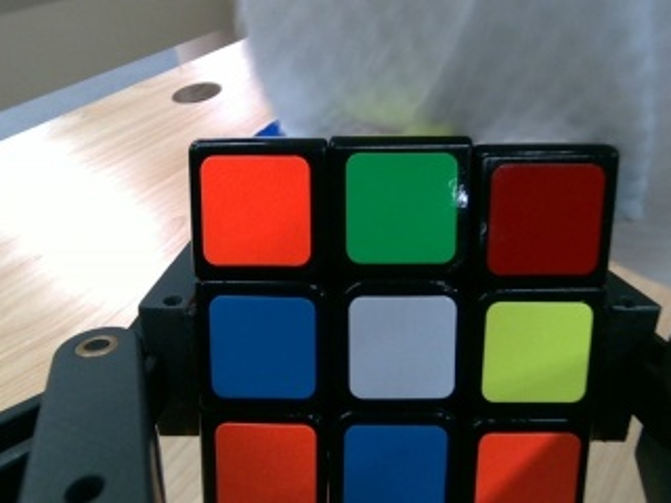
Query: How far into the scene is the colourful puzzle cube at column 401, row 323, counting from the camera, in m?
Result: approx. 0.070 m
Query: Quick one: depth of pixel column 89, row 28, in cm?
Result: approx. 138.6 cm
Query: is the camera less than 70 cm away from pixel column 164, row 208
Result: yes
